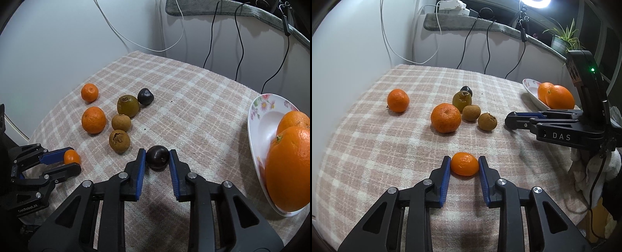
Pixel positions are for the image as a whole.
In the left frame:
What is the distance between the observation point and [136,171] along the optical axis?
8.3 cm

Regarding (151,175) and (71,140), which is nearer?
(151,175)

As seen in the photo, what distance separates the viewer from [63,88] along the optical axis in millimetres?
246

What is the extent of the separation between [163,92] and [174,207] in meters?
0.165

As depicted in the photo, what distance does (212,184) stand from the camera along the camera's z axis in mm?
69

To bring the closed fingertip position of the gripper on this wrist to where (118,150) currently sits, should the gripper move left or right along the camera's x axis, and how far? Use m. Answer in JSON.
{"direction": "left", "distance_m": 0.043}

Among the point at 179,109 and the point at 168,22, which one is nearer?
the point at 179,109

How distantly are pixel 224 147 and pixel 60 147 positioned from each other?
245 mm

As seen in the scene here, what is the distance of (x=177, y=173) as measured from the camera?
8.1cm

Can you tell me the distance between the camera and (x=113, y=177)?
7.4 centimetres

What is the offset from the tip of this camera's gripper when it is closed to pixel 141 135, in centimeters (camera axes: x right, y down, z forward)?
(-1.9, -2.1, 2.0)

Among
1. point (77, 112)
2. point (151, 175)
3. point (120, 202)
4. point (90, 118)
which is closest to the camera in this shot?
point (120, 202)

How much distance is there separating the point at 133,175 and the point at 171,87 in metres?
0.158

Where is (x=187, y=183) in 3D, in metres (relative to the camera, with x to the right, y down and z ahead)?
(0.022, 0.042, 0.073)

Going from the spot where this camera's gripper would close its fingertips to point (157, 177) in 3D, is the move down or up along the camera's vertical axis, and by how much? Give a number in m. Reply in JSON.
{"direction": "down", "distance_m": 0.021}

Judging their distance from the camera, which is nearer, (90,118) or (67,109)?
(90,118)

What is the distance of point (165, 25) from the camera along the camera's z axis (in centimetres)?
36.0

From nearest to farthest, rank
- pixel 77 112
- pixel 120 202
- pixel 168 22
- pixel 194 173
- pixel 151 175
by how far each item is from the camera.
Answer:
pixel 120 202 → pixel 194 173 → pixel 151 175 → pixel 77 112 → pixel 168 22

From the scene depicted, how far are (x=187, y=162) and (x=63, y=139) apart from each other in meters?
0.197

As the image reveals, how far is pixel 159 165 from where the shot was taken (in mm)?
112

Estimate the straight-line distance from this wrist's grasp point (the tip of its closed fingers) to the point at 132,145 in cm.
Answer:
3.3

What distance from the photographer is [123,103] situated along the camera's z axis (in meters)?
0.157

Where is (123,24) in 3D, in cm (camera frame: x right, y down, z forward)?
(-10.4, -31.1, 27.3)

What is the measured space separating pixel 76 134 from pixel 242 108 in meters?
0.268

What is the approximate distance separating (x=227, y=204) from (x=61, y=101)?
36.2cm

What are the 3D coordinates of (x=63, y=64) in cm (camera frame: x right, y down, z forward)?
(-24.1, -15.1, 21.4)

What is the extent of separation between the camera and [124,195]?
64 millimetres
